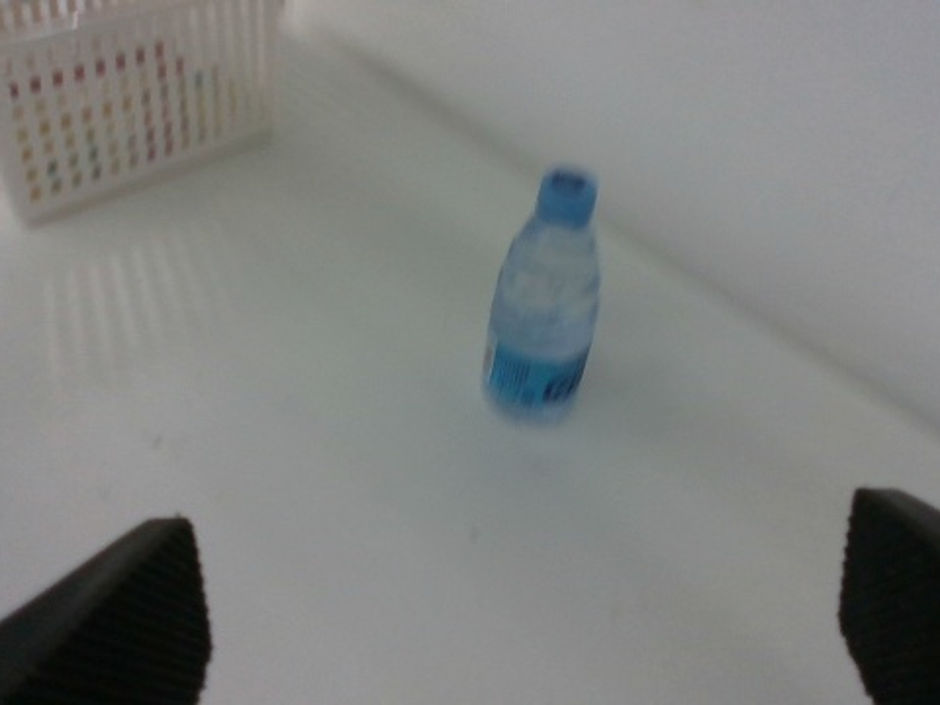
tool tip to the bottle ... 40.9 cm
